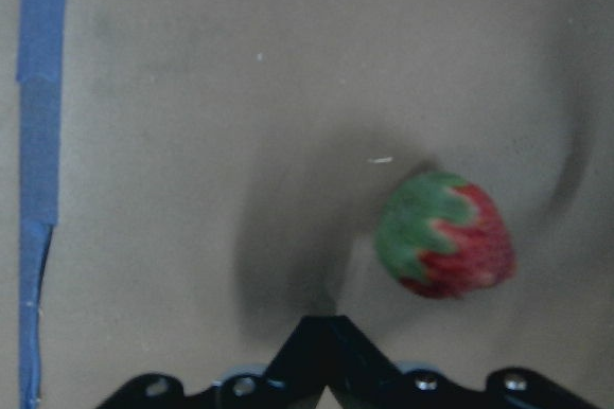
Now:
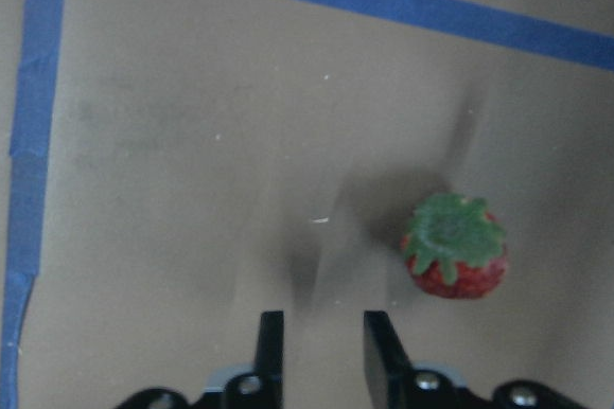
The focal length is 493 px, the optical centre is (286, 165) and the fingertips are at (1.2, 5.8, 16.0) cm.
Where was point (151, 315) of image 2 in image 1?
[186, 271]
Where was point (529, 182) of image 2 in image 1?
out of view
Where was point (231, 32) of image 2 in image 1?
out of view
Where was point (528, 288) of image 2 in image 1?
out of view
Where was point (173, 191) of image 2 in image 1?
[208, 124]
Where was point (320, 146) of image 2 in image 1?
[383, 67]
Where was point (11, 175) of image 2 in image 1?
[20, 105]
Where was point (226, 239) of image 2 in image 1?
[269, 183]
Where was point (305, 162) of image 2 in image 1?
[365, 88]
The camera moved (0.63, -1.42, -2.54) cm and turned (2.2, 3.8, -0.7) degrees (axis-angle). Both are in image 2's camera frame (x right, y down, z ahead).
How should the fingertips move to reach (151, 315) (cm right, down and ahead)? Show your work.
Same point in image 1: (186, 271)
Lens distortion: small
Without the rotation = (186, 271) rotated by (-2.2, -3.8, 0.7) degrees = (149, 291)
Parallax in y = 291 − 315 = -24 px
Pixels from centre = 291 − 165 = 126 px
Depth = (focal length × move down − pixels from centre × move ahead) ÷ parallax = (493 × (-1.42) − 126 × (-2.54)) ÷ (-24) = (-700.06 − (-320.04)) ÷ (-24) = -380.02 ÷ (-24) = 15.8 cm
Right of the camera = (x − centre x) × depth ÷ focal length = (151 − 286) × 15.8 ÷ 493 = -4.3 cm
Down from the camera = (y − centre y) × depth ÷ focal length = (315 − 165) × 15.8 ÷ 493 = 4.8 cm
From the fingertips = (right, down, depth) − fingertips = (-4.3, 4.8, 15.8) − (1.2, 5.8, 16.0) = (-5.5, -1.0, -0.2) cm
Would the fingertips close on that exact spot? no
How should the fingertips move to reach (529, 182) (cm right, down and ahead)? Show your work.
Same point in image 1: out of view, so can't triangulate
Depth by eye ≈ 16.8 cm
Right of the camera = (x − centre x) × depth ÷ focal length = (529 − 286) × 16.8 ÷ 493 = 8.3 cm
Down from the camera = (y − centre y) × depth ÷ focal length = (182 − 165) × 16.8 ÷ 493 = 0.6 cm
From the fingertips = (right, down, depth) − fingertips = (8.3, 0.6, 16.8) − (1.2, 5.8, 16.0) = (7.1, -5.2, 0.8) cm
Would the fingertips close on that exact spot? no
